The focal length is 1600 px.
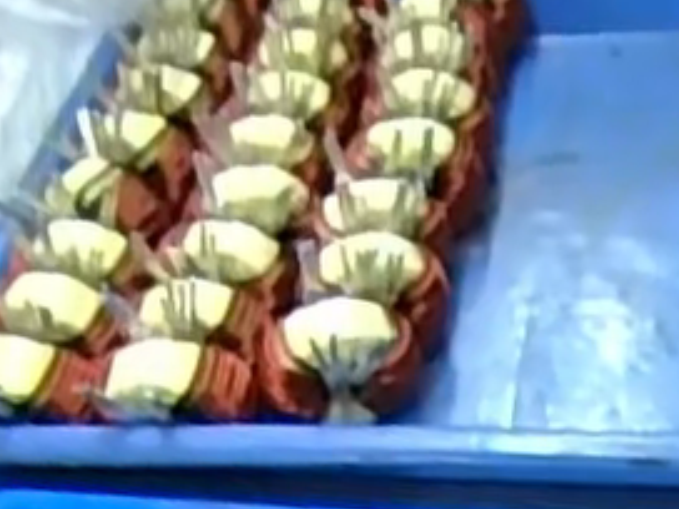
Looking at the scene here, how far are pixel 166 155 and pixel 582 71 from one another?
15.4 centimetres

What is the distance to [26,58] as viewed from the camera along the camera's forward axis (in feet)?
1.663

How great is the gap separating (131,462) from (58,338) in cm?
5.2

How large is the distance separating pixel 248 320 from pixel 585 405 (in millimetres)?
95

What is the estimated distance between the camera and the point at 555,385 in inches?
17.23

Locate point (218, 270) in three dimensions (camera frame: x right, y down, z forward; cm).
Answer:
(-3.3, 0.5, 44.6)

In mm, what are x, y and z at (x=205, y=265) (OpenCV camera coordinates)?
(-37, 3, 445)

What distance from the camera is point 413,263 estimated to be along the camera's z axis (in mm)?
439

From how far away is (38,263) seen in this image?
46.2cm

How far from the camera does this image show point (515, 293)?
1.540 ft

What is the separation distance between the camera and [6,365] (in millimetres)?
431

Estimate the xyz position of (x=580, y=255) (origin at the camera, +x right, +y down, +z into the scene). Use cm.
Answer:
(7.2, 0.0, 47.5)

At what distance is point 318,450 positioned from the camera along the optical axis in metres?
0.402

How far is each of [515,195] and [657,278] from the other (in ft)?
0.200

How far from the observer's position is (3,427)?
427 millimetres

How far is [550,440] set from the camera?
390mm
